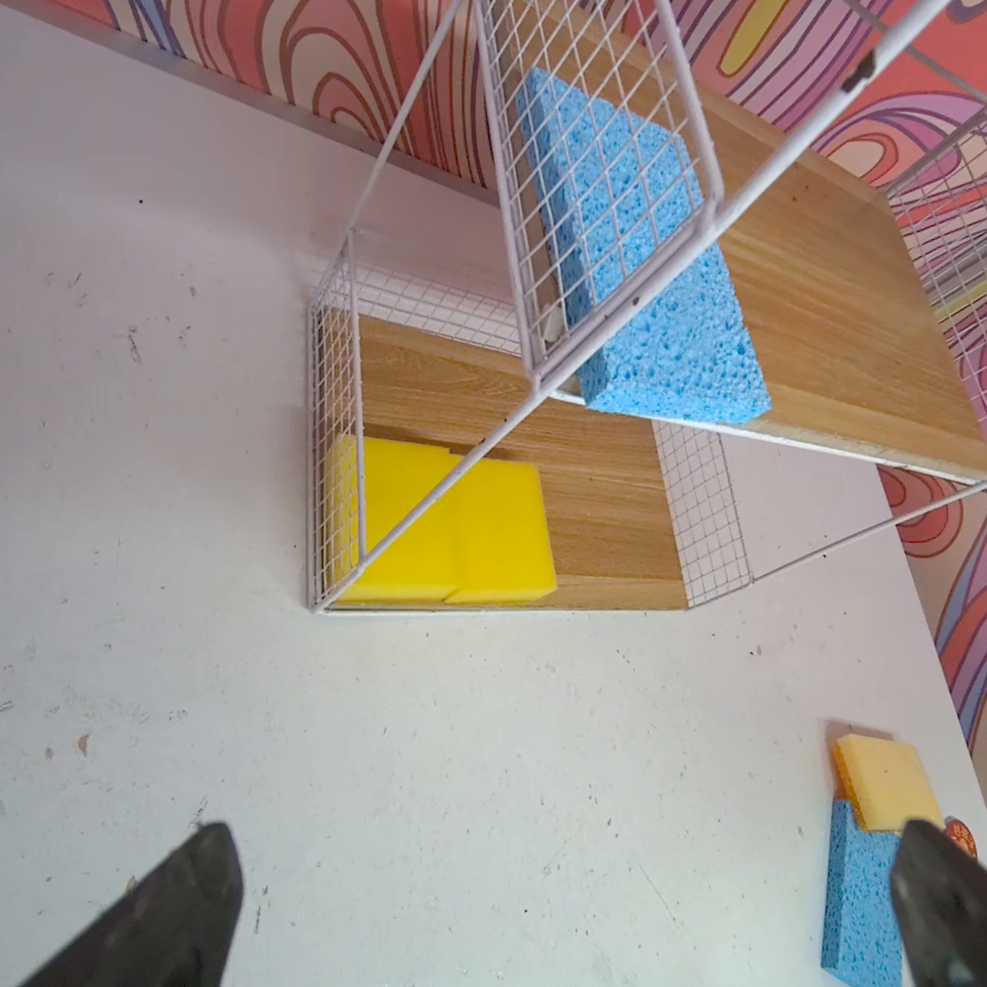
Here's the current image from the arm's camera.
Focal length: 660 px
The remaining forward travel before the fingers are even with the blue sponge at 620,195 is 0.185 meters.
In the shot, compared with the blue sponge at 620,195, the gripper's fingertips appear lower.
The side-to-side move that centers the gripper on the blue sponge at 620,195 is 0.022 meters right.
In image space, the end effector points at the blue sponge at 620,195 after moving up.
